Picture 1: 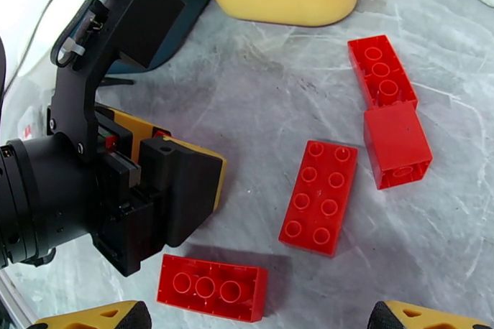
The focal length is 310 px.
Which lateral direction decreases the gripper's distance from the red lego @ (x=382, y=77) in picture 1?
right
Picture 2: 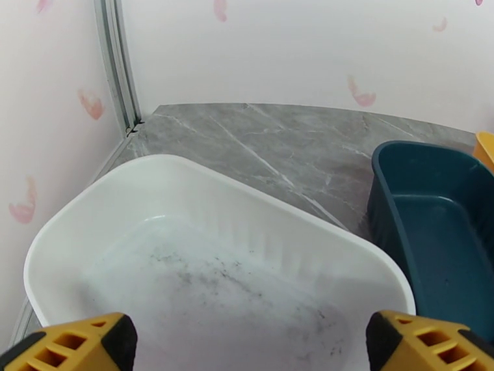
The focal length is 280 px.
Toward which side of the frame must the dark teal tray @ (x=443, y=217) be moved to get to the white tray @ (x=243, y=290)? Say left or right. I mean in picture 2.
left
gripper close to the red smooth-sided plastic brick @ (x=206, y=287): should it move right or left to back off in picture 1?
right
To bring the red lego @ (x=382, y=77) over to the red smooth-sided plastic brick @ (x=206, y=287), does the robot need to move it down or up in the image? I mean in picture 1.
down
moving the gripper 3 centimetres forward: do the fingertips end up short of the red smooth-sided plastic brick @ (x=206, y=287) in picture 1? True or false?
true
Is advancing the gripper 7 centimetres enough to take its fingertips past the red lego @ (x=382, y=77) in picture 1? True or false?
false
